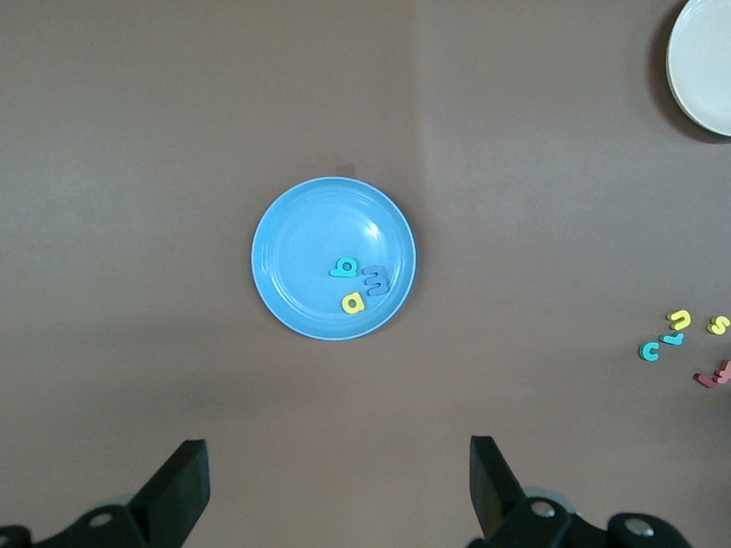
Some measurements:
[request] How far does the hand have to reach forward to get level with the blue plate at pixel [331, 219]? In centimetres, please. Use a full sentence.
[reply] For the fingertips to be even with the blue plate at pixel [331, 219], the arm must advance 39.6 centimeters.
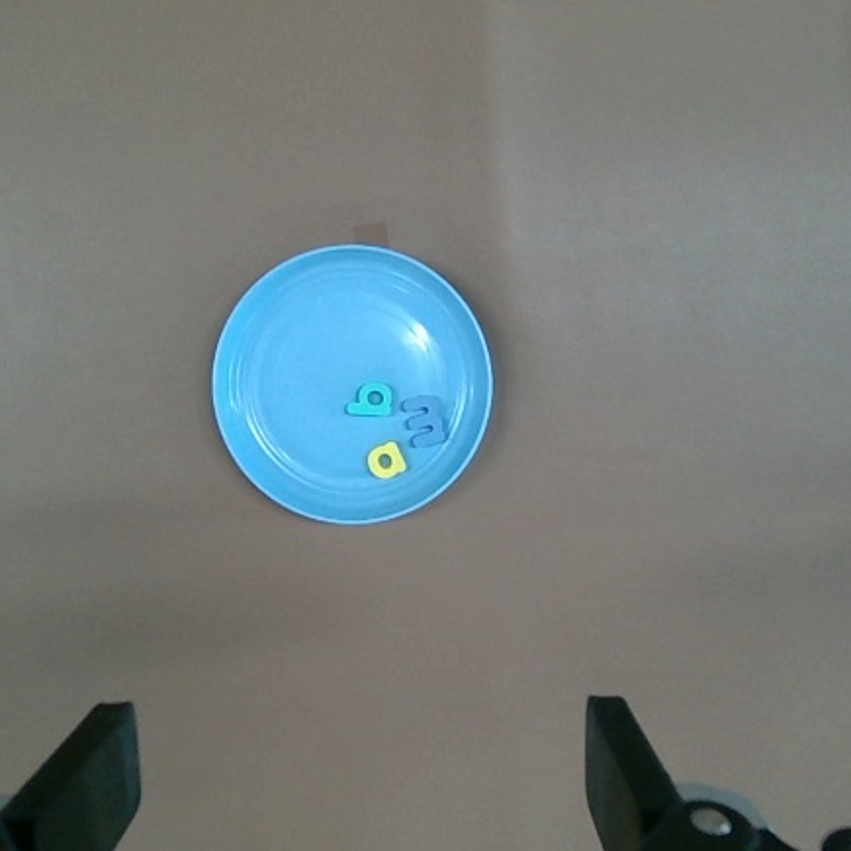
[request] How far does the hand have to reach forward to get level with the blue plate at pixel [343, 319]? In centimetres, please. Use a full sentence.
[reply] For the fingertips to be even with the blue plate at pixel [343, 319], the arm must advance 39.9 centimeters.
